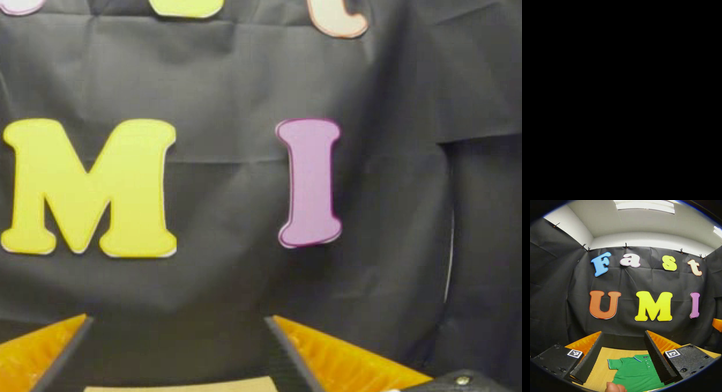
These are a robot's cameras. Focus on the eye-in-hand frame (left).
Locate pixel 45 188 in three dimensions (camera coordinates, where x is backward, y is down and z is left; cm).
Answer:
(-64.8, -1.0, 42.4)

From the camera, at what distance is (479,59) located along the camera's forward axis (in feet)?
3.074

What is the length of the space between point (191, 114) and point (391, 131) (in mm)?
575

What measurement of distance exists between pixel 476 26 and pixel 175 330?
129.0 cm

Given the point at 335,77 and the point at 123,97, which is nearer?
the point at 123,97

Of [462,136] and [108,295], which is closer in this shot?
[108,295]

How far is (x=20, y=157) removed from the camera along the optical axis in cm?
63.7

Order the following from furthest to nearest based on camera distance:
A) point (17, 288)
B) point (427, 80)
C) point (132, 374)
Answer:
point (427, 80)
point (132, 374)
point (17, 288)

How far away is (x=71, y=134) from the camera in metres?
0.689

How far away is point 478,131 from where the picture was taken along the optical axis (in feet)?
3.083

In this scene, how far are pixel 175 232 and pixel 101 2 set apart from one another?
0.692 m

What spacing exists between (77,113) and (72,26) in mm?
279

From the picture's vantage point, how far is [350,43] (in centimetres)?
101.3

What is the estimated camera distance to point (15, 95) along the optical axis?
25.80 inches

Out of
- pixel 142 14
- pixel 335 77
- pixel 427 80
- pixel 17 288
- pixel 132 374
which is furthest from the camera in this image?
pixel 427 80

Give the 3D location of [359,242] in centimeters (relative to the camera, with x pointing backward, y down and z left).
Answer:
(-90.2, 13.3, -25.0)

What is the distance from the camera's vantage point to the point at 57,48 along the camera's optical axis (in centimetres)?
70.5

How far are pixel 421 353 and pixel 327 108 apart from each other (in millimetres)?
845

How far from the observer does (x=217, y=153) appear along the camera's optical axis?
2.617ft

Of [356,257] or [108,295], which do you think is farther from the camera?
[356,257]

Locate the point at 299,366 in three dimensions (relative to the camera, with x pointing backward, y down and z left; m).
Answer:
(-0.107, 0.062, -0.015)

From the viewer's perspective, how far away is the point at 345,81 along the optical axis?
37.91 inches

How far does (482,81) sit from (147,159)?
98.2 centimetres
